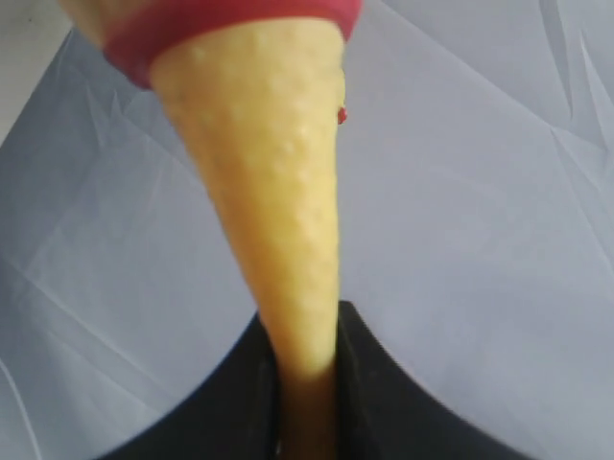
### If you measured straight from the spot at (x=449, y=34) to the spot at (x=340, y=445) with a ruler, what would you get in centimetres?
Roughly 42.3 cm

### Is the spot at (x=137, y=318) in excess of 100 cm from the lens?
No

### Of the spot at (x=449, y=34) and the spot at (x=114, y=257), which has the smaller depth?
The spot at (x=449, y=34)

### Say which is nearer to the lens: the spot at (x=340, y=445) or the spot at (x=360, y=104).
The spot at (x=340, y=445)

